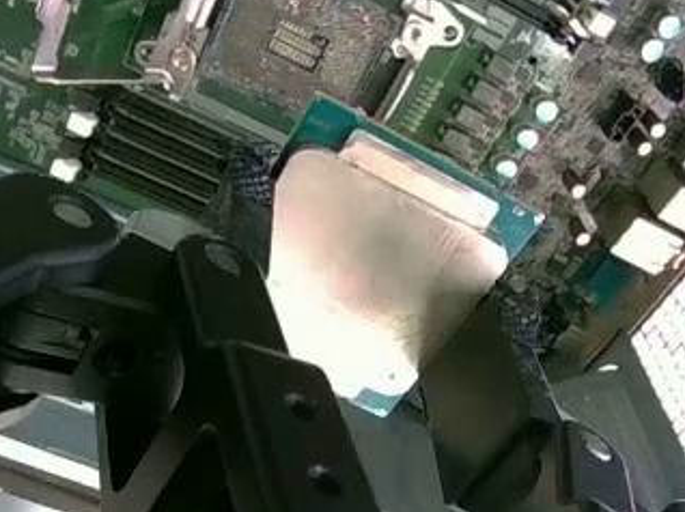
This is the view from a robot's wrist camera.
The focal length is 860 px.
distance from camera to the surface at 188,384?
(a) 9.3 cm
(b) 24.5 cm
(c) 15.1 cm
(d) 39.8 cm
a
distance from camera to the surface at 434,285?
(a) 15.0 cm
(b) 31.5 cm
a
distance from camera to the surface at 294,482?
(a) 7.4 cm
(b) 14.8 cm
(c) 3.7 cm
a
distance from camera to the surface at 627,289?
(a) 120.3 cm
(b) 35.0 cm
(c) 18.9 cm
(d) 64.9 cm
b
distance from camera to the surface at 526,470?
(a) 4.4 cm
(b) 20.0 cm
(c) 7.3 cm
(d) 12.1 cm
d
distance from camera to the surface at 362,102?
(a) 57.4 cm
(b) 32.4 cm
b
